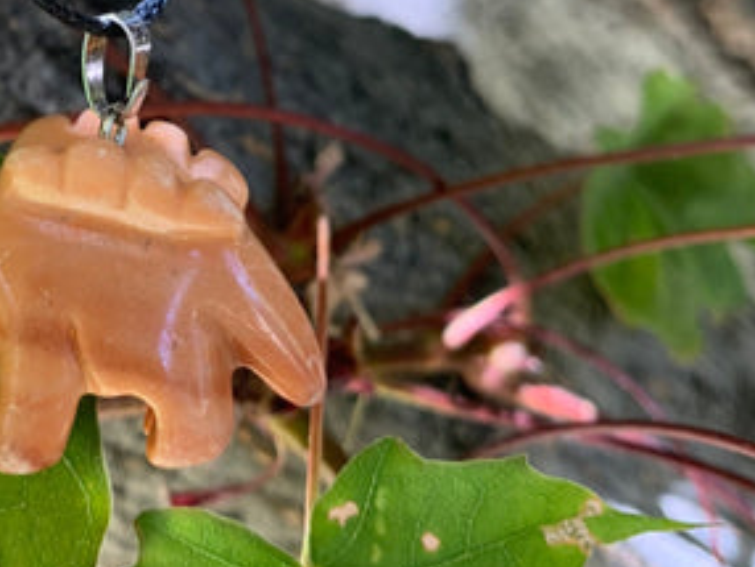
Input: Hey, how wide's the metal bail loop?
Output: My estimate is 0.5 cm.
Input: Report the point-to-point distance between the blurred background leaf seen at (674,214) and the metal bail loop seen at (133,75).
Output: Close to 11.7 cm.
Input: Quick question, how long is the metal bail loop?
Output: Roughly 1.0 cm.
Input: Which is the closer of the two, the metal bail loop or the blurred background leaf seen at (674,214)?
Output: Closer: the metal bail loop
